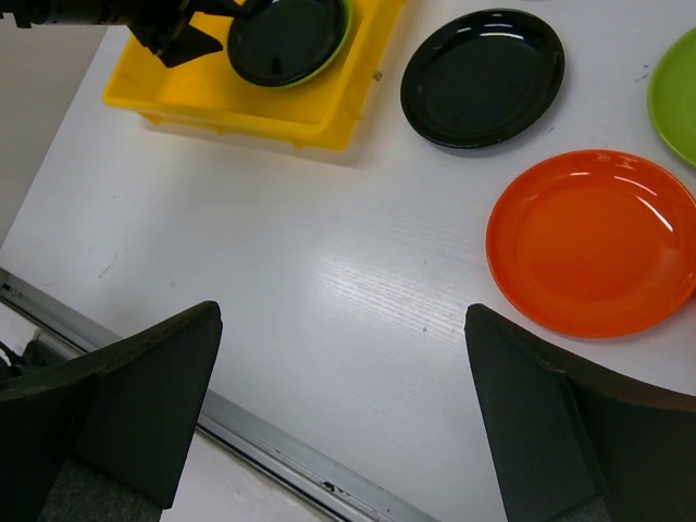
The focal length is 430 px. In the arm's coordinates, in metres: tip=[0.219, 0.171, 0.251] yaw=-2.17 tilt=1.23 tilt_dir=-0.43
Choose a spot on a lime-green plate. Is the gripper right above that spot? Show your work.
Lime-green plate: at (672, 84)
Going straight down, the gripper lands at: (470, 363)
Gap right in the picture ~ 0.180 m
Gap up in the picture ~ 0.215 m
Picture right, in the arm's axes = (cos(yaw), sin(yaw)) = (cos(-2.17), sin(-2.17)) = (-0.564, -0.826)
Picture up, in the arm's axes = (-sin(yaw), cos(yaw)) = (0.826, -0.564)
Move = gap right * picture right + gap up * picture up = 0.180 * (-0.564, -0.826) + 0.215 * (0.826, -0.564) = (0.076, -0.270) m
Goal = tip + move = (0.219, 0.171) + (0.076, -0.270) = (0.295, -0.099) m
Distance to move = sqrt(0.076**2 + (-0.270)**2) = 0.280 m
Lined up (within 0.02 m)? 0.280 >= 0.02, so no
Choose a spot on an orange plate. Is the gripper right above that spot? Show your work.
Orange plate: at (591, 241)
Going straight down, the gripper lands at: (470, 363)
Gap right in the picture ~ 0.103 m
Gap up in the picture ~ 0.091 m
Picture right, in the arm's axes = (cos(yaw), sin(yaw)) = (cos(-2.17), sin(-2.17)) = (-0.564, -0.826)
Picture up, in the arm's axes = (-sin(yaw), cos(yaw)) = (0.826, -0.564)
Move = gap right * picture right + gap up * picture up = 0.103 * (-0.564, -0.826) + 0.091 * (0.826, -0.564) = (0.017, -0.136) m
Goal = tip + move = (0.219, 0.171) + (0.017, -0.136) = (0.236, 0.035) m
Distance to move = sqrt(0.017**2 + (-0.136)**2) = 0.137 m
Lined up (within 0.02 m)? 0.137 >= 0.02, so no
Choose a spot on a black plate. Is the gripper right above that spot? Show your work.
Black plate: at (484, 76)
Going straight down, the gripper lands at: (470, 363)
Gap right in the picture ~ 0.036 m
Gap up in the picture ~ 0.268 m
Picture right, in the arm's axes = (cos(yaw), sin(yaw)) = (cos(-2.17), sin(-2.17)) = (-0.564, -0.826)
Picture up, in the arm's axes = (-sin(yaw), cos(yaw)) = (0.826, -0.564)
Move = gap right * picture right + gap up * picture up = 0.036 * (-0.564, -0.826) + 0.268 * (0.826, -0.564) = (0.201, -0.181) m
Goal = tip + move = (0.219, 0.171) + (0.201, -0.181) = (0.420, -0.010) m
Distance to move = sqrt(0.201**2 + (-0.181)**2) = 0.270 m
Lined up (within 0.02 m)? 0.270 >= 0.02, so no
